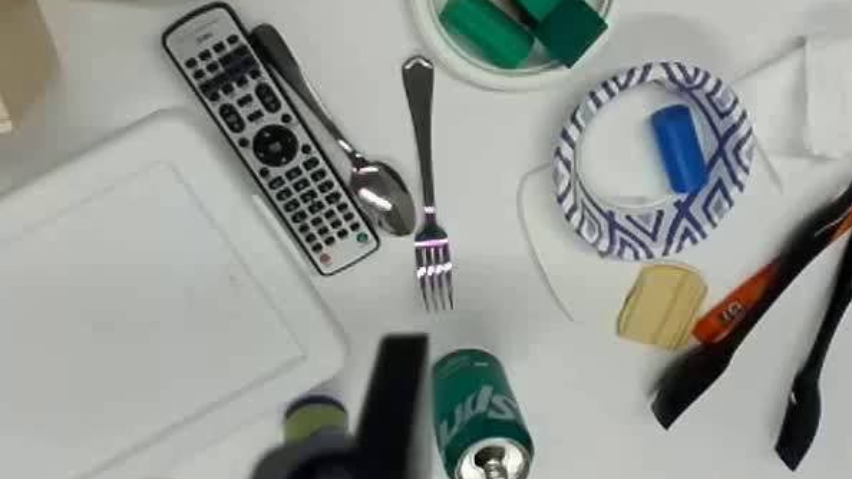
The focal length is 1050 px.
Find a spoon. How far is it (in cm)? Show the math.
Position in the image: (373, 182)
Endpoints: (257, 26), (411, 232)
Size in the image = sqrt((411 - 257)^2 + (232 - 26)^2) = 257 px
Actual size: about 18.1 cm
Distance from the camera = focal length * actual size / size in the image = 1050 * 18.1 / 257 = 73.9 cm
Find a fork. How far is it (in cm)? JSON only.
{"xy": [419, 70], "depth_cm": 72.7}
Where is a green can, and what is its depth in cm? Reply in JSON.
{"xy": [482, 436], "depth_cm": 72.9}
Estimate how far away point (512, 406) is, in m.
0.773
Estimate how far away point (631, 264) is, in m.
0.834
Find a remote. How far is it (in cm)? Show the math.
Position in the image: (234, 82)
Endpoints: (187, 14), (356, 262)
Size in the image = sqrt((356 - 187)^2 + (262 - 14)^2) = 300 px
Actual size: about 20.4 cm
Distance from the camera = focal length * actual size / size in the image = 1050 * 20.4 / 300 = 71.4 cm
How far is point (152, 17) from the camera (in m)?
0.676
